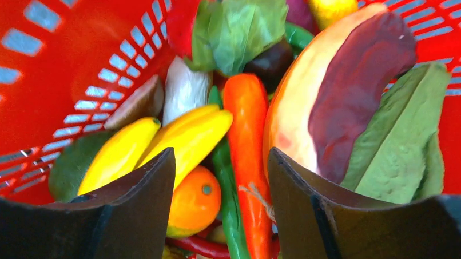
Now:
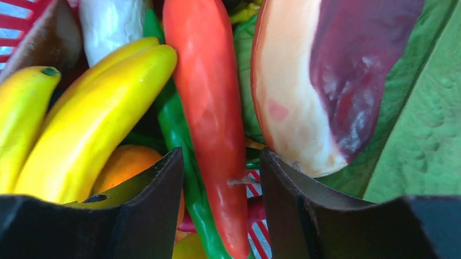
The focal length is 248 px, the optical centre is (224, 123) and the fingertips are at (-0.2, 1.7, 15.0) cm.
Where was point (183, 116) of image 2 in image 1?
[230, 161]
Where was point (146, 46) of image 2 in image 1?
[212, 110]
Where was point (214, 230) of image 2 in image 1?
[244, 246]
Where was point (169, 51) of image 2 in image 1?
[229, 115]
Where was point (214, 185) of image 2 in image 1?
[249, 212]
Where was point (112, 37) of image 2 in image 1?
[185, 103]
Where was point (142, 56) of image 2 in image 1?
[212, 117]
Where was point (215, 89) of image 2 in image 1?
[255, 143]
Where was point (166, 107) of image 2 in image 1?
[219, 153]
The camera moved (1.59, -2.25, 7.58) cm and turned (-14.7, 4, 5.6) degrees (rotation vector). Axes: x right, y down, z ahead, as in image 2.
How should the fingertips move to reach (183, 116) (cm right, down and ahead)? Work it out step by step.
Match in image 1: (230, 161)
Lens distortion: small
Without the rotation = (230, 161) rotated by (14.7, -4, -5.6) degrees = (213, 97)
Parallax in x = 213 − 183 = 30 px
Pixels from centre = 213 − 224 = -11 px
Depth = (focal length × move right − pixels from centre × move ahead) / parallax = (248 × 1.59 − (-11) × 7.58) / 30 = (394.32 − (-83.38)) / 30 = 477.7 / 30 = 15.9 cm
Right of the camera = (x − centre x) × depth / focal length = (183 − 224) × 15.9 / 248 = -2.6 cm
Down from the camera = (y − centre y) × depth / focal length = (116 − 123) × 15.9 / 248 = -0.4 cm
Offset = (right, down, depth) − fingertips = (-2.6, -0.4, 15.9) − (-0.2, 1.7, 15.0) = (-2.4, -2.1, 0.9) cm
Is that point where the fingertips would close? no
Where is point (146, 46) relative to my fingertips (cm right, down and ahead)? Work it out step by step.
Match in image 1: (212, 110)
Lens distortion: small
Without the rotation = (212, 110) rotated by (14.7, -4, -5.6) degrees = (189, 46)
Parallax in x = 189 − 146 = 43 px
Pixels from centre = 189 − 224 = -35 px
Depth = (focal length × move right − pixels from centre × move ahead) / parallax = (248 × 1.59 − (-35) × 7.58) / 43 = (394.32 − (-265.3)) / 43 = 659.62 / 43 = 15.3 cm
Right of the camera = (x − centre x) × depth / focal length = (146 − 224) × 15.3 / 248 = -4.8 cm
Down from the camera = (y − centre y) × depth / focal length = (46 − 123) × 15.3 / 248 = -4.8 cm
Offset = (right, down, depth) − fingertips = (-4.8, -4.8, 15.3) − (-0.2, 1.7, 15.0) = (-4.6, -6.5, 0.3) cm
Is that point where the fingertips would close? no
